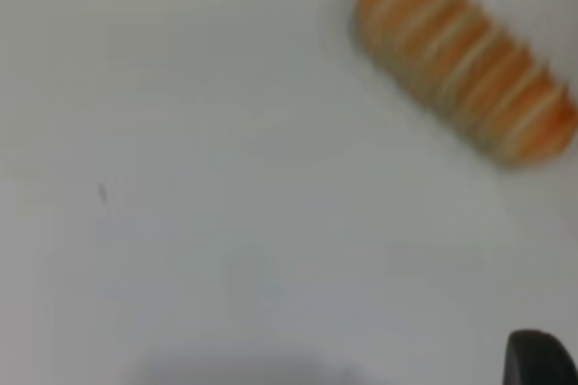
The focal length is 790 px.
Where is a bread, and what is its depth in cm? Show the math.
Location: (467, 62)
Opposite edges: (429, 108), (501, 22)
Apparent span = sqrt((501 - 429)^2 + (108 - 22)^2) = 112 px
True span: about 6.2 cm
Depth = focal length * true span / apparent span = 790 * 6.2 / 112 = 43.7 cm
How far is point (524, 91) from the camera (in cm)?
42.7
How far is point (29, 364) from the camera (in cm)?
41.1
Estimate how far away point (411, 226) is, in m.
0.446
